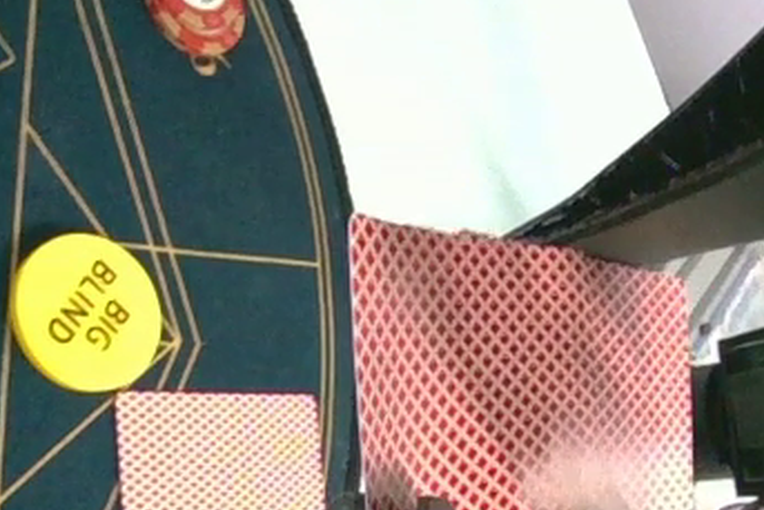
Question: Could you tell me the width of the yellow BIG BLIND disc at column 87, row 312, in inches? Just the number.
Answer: 1.9

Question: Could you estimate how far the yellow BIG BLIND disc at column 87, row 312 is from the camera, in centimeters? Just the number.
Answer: 30.2

